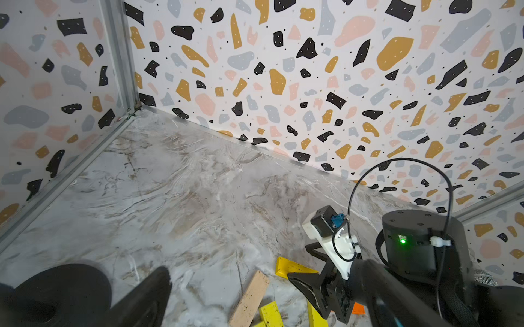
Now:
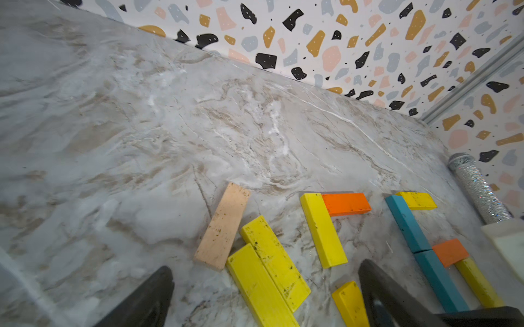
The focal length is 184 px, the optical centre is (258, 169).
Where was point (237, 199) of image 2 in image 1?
[261, 285]
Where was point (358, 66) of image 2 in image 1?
[381, 169]
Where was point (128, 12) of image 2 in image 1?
[213, 123]
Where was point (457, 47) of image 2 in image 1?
[480, 168]
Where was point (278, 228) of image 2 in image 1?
[285, 312]
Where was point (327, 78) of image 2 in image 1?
[353, 173]
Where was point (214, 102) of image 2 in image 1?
[257, 198]
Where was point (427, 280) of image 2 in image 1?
out of view
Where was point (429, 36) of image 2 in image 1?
[449, 158]
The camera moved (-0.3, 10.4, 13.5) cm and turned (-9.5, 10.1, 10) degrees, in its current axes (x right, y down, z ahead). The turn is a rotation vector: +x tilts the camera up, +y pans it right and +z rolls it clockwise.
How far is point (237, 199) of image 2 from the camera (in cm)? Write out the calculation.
Match in image 1: (261, 285)
Lens distortion: small, but non-square pixels can throw off triangulation
Estimated depth ≈ 21.6 cm
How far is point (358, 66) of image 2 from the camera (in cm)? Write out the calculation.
Match in image 1: (381, 169)
Lens distortion: small, but non-square pixels can throw off triangulation
Estimated depth ≈ 51.2 cm
